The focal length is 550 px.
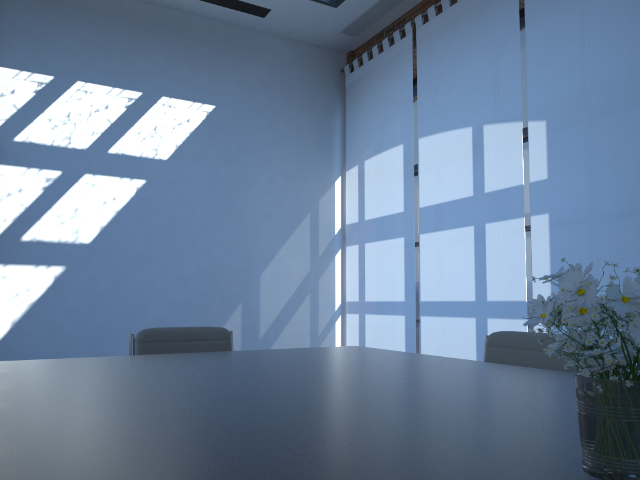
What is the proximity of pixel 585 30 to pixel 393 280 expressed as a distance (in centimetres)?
268

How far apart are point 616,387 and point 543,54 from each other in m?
3.87

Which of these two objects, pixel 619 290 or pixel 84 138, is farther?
pixel 84 138

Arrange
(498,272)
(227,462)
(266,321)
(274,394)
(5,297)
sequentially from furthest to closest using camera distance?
(266,321), (5,297), (498,272), (274,394), (227,462)

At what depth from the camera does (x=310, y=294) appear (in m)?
6.13

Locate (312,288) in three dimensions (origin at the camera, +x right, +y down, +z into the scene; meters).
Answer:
(-0.09, 0.29, 6.14)

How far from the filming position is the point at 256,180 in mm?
5894

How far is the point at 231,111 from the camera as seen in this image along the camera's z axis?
5.80m

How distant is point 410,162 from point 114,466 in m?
4.82

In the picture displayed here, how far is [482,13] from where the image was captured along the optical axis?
180 inches

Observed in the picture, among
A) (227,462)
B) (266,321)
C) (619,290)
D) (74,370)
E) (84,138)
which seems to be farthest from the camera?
(266,321)

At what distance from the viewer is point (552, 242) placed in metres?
3.89

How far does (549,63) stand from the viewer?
3969 millimetres

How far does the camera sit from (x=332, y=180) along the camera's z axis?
6359 mm

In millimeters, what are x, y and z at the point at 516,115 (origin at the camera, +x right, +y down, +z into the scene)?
(1495, -1112, 4211)

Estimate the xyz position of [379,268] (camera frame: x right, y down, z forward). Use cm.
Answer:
(61, 7, 569)

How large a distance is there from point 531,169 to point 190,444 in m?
3.73

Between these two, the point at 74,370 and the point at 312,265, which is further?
the point at 312,265

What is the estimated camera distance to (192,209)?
5.53 meters

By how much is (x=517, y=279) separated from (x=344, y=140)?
3050 mm

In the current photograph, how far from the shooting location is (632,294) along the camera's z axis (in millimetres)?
698

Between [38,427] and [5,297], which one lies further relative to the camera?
[5,297]

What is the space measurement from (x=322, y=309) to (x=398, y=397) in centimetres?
478
